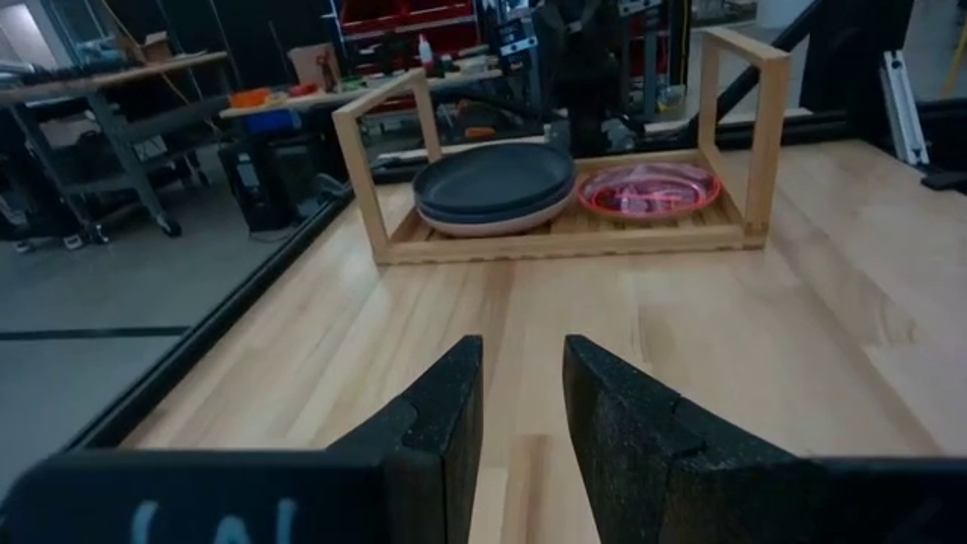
Can you tell me the distance from the gripper's fingers to the pale plate at (x=499, y=227)? Roughly is fine. Reply in plain English.
=> approx 0.42 meters
